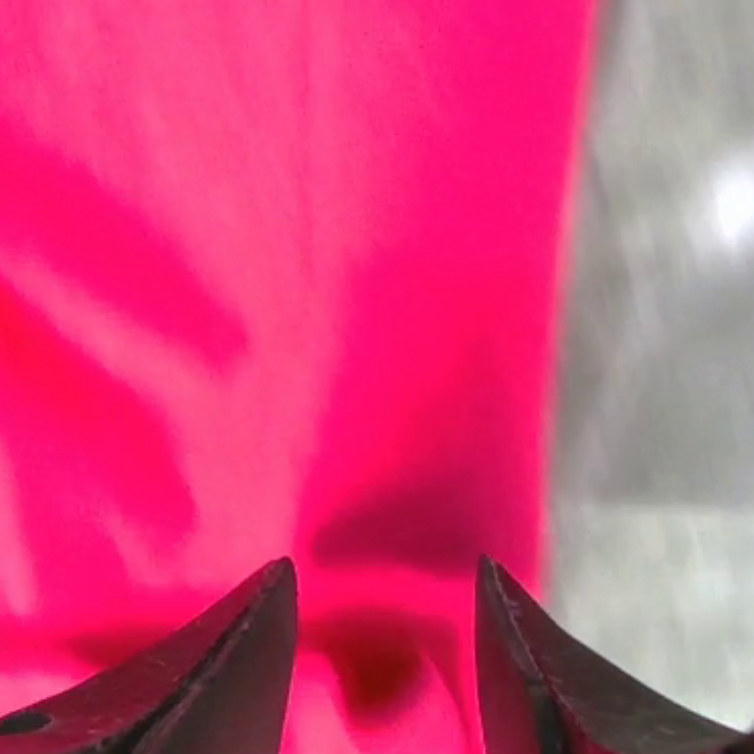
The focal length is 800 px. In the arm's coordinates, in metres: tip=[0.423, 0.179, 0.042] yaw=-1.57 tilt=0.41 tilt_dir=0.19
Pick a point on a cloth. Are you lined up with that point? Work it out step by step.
Cloth: at (144, 298)
Where the gripper would land: (394, 523)
Gap right in the picture ≈ -0.047 m
Gap up in the picture ≈ 0.047 m
Picture right, in the arm's axes = (cos(yaw), sin(yaw)) = (cos(-1.57), sin(-1.57)) = (0.001, -1.000)
Picture up, in the arm's axes = (-sin(yaw), cos(yaw)) = (1.000, 0.001)
Move = gap right * picture right + gap up * picture up = -0.047 * (0.001, -1.000) + 0.047 * (1.000, 0.001) = (0.047, 0.047) m
New position = tip + move = (0.423, 0.179) + (0.047, 0.047) = (0.470, 0.226) m
Distance to move = sqrt(0.047^2 + 0.047^2) = 0.066 m
Lined up (within 0.02 m)? 0.066 >= 0.02, so no
